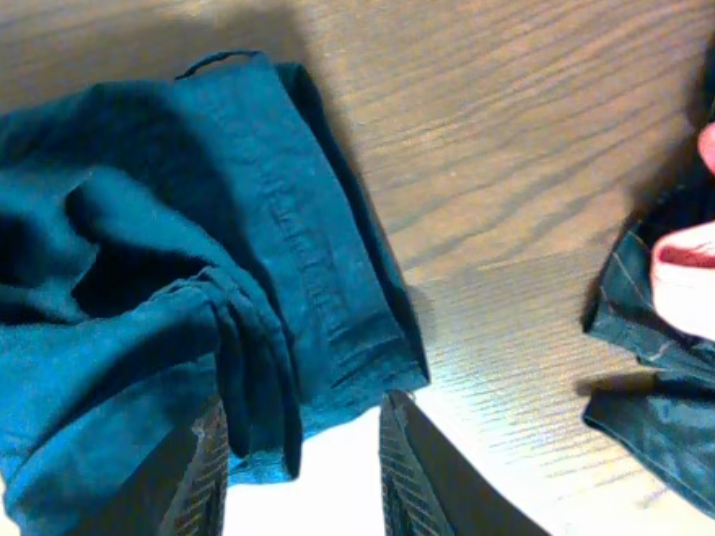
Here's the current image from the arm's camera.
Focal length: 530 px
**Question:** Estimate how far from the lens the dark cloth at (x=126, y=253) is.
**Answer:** The depth is 29.5cm.

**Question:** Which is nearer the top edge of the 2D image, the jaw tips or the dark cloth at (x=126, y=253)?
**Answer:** The dark cloth at (x=126, y=253) is closer to the top edge than the jaw tips.

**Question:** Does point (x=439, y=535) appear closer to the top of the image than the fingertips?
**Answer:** No.

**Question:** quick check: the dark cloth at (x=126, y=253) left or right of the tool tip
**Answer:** Left, that's it.

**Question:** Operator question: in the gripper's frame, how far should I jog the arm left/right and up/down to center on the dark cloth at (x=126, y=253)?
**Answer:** It's 9.8cm left and 5.8cm down.

